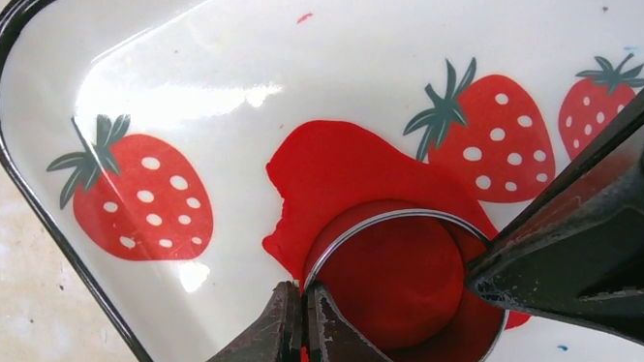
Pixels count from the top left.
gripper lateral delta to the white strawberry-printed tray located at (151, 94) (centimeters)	left: 5
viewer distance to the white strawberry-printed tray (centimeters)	15
